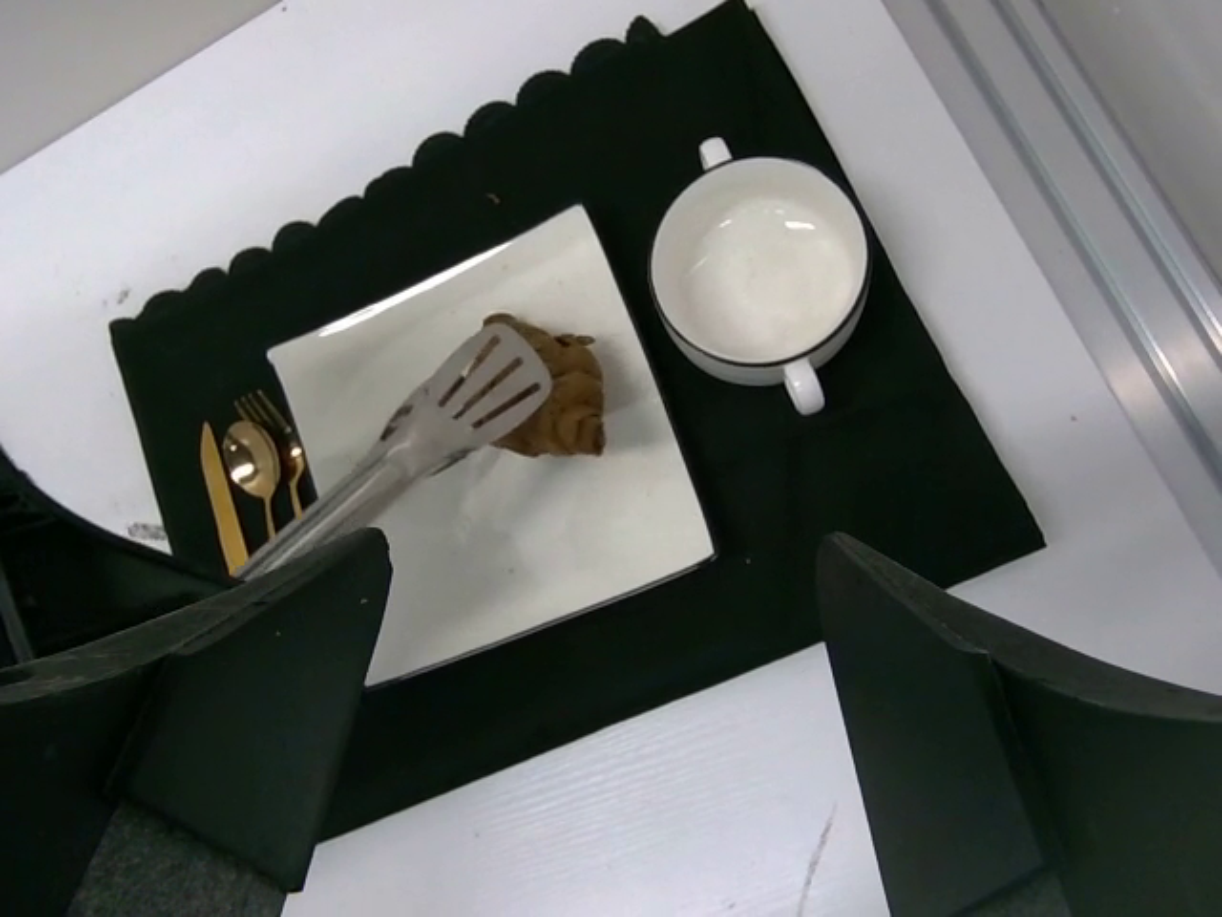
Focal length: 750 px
> open gripper how much for the white cup (cm)? Just the number.
10.7
> I'd like the distance from the camera to the white cup. In cm, please. Just the number.
39.2
> distance from camera to the knife (cm)? Just the number.
47.0
> Compute the depth of the plate in camera coordinates. In cm, please. Just the number.
41.4
